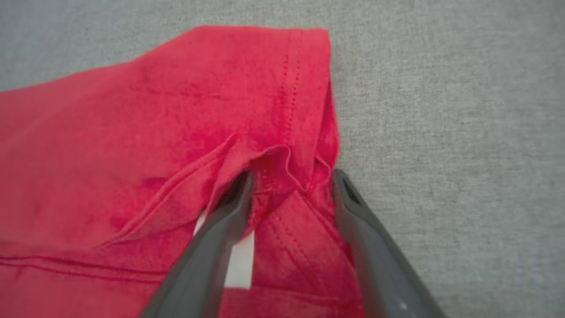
farthest of pixel (x=171, y=19) and pixel (x=262, y=252) - Pixel (x=171, y=19)
farthest of pixel (x=175, y=233) and pixel (x=216, y=229) - Pixel (x=175, y=233)
pixel (x=443, y=264) distance from lens - 8 centimeters
dist pixel (x=175, y=233) to pixel (x=216, y=229) - 4 centimeters
depth at pixel (x=190, y=213) - 9 centimeters
